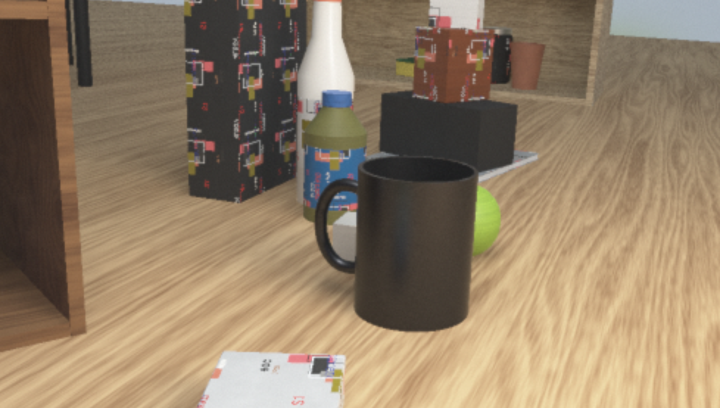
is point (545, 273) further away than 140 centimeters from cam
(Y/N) N
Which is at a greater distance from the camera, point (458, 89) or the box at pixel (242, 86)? Point (458, 89) is more distant.
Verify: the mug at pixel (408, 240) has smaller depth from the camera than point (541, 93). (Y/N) Y
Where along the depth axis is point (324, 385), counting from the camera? Somewhere near 43.2 centimeters.
